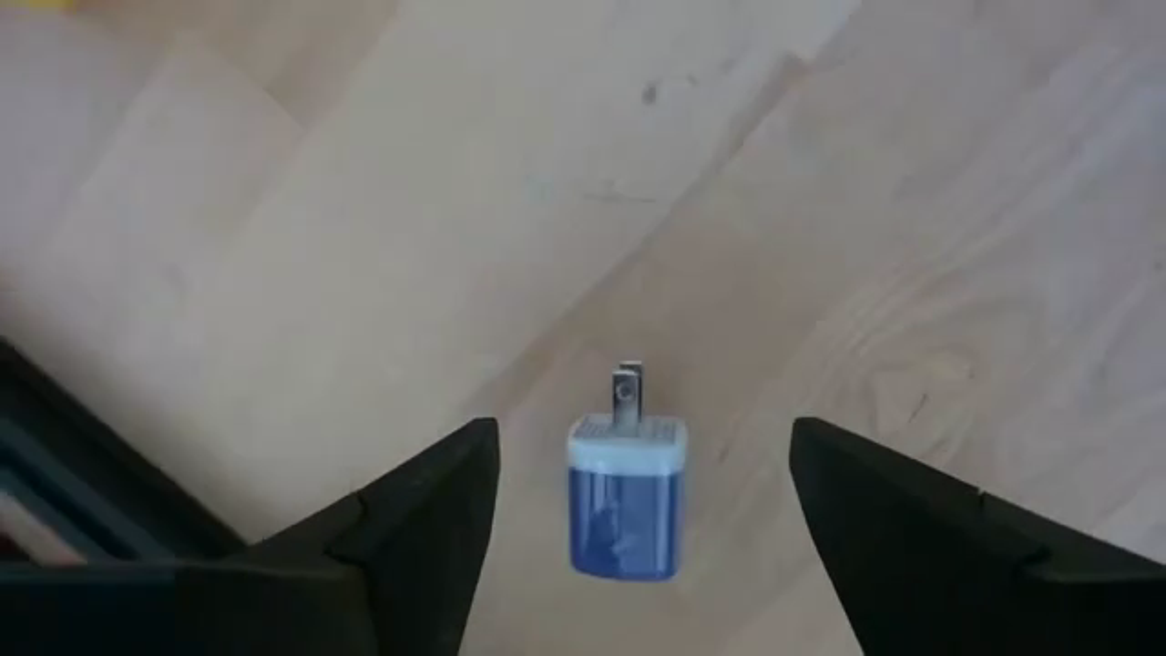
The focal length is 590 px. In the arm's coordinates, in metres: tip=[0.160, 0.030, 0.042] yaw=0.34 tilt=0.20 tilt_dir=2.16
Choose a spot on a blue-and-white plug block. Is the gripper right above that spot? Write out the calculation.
Blue-and-white plug block: pixel (627, 502)
Spot straight below the gripper: (636, 384)
Offset right in the image ≈ -0.003 m
Offset up in the image ≈ -0.022 m
Image right, in the arm's axes = (cos(yaw), sin(yaw)) = (cos(0.34), sin(0.34)) = (0.943, 0.333)
Image up, in the arm's axes = (-sin(yaw), cos(yaw)) = (-0.333, 0.943)
Move = offset right × image right + offset up × image up = -0.003 × (0.943, 0.333) + (-0.022) × (-0.333, 0.943) = (0.004, -0.022) m
Target = tip + move = (0.160, 0.030) + (0.004, -0.022) = (0.164, 0.008) m
Length of the move = √(0.004² + (-0.022)²) = 0.022 m
Lined up (within 0.02 m)? 0.022 ≥ 0.02, so no
